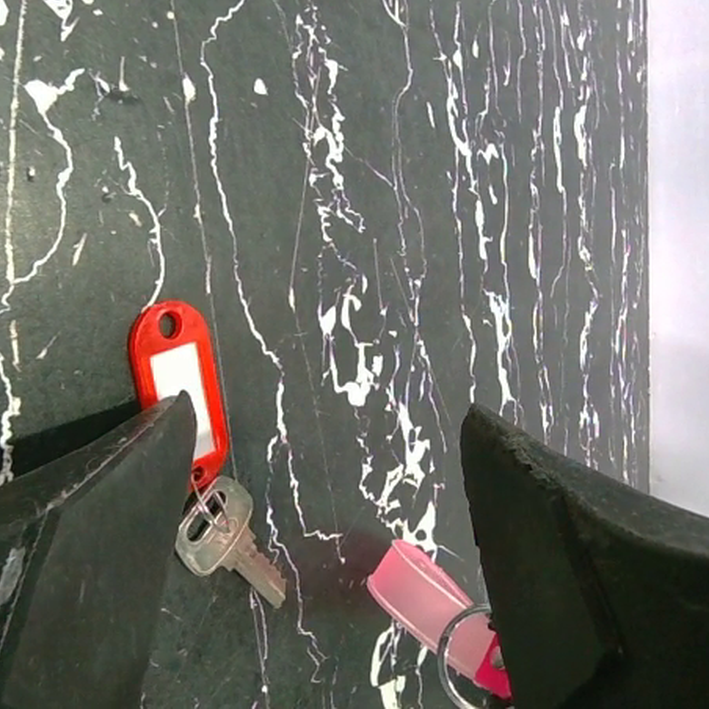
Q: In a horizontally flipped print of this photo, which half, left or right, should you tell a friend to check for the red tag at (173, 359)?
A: right
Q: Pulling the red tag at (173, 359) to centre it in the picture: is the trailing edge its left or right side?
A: left
